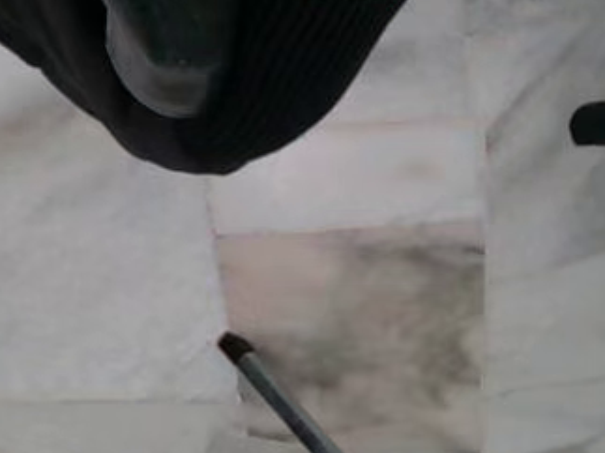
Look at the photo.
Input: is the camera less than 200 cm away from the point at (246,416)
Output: yep
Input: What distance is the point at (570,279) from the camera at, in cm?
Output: about 93.3 cm
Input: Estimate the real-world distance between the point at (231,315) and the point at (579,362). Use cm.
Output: about 46.1 cm
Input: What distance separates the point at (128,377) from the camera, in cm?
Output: about 82.8 cm
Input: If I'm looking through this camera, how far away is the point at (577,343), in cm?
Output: about 98.3 cm
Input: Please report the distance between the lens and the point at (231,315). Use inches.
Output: about 32.5 in
